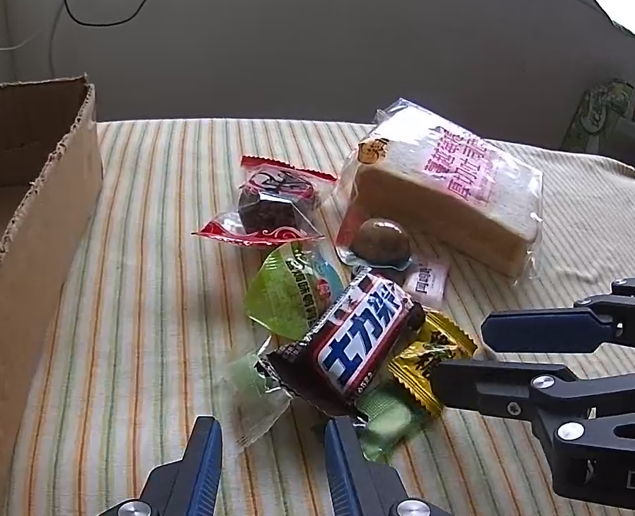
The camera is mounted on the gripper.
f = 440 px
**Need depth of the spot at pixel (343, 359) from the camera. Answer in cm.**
14.5 cm

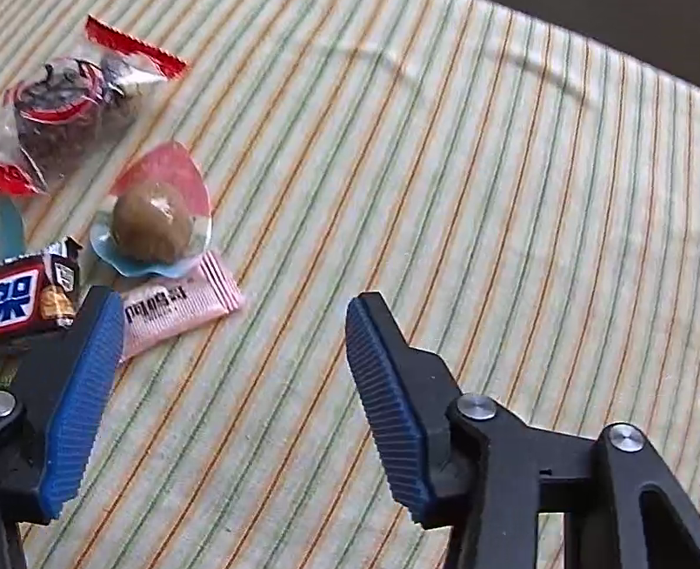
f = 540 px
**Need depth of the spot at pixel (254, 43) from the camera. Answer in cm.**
19.6 cm

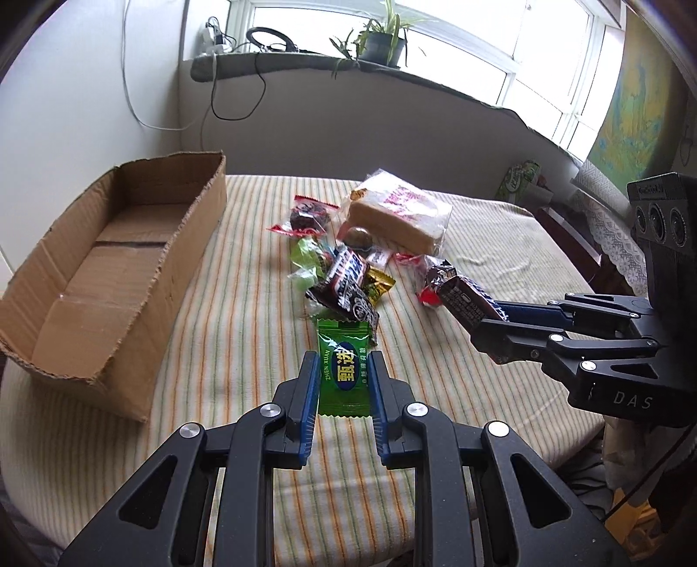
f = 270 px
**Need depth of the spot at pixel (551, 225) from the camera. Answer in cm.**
69.4 cm

